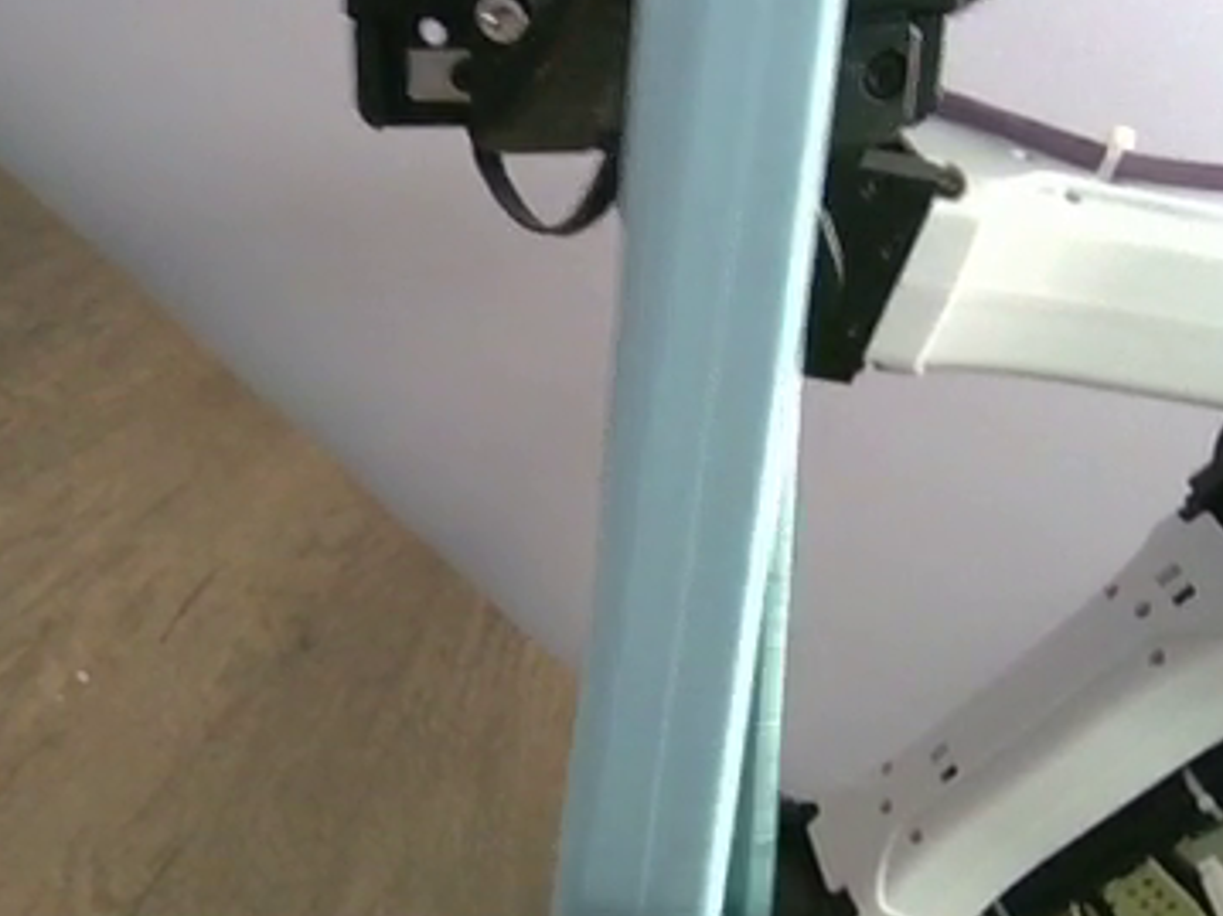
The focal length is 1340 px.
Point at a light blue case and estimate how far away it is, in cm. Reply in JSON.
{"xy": [669, 829], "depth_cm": 9.6}
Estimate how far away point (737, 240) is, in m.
0.095
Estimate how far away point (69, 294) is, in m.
0.718
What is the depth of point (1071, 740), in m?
0.462
